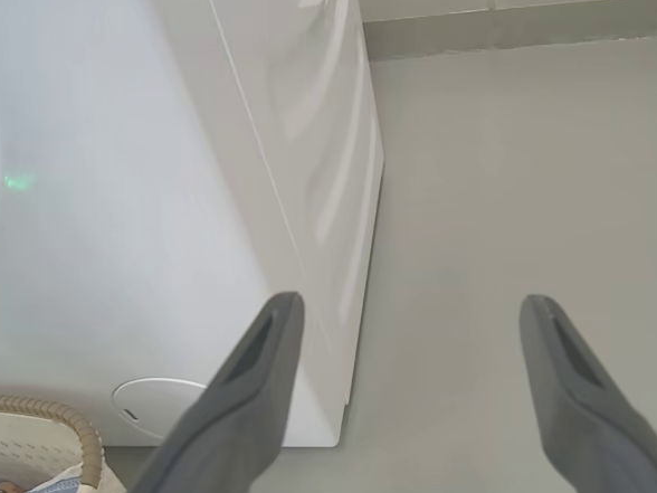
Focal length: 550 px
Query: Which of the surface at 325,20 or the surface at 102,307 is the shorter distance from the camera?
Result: The surface at 102,307
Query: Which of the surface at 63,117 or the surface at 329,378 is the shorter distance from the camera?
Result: The surface at 63,117
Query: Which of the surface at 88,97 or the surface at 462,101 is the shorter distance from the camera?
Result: The surface at 88,97
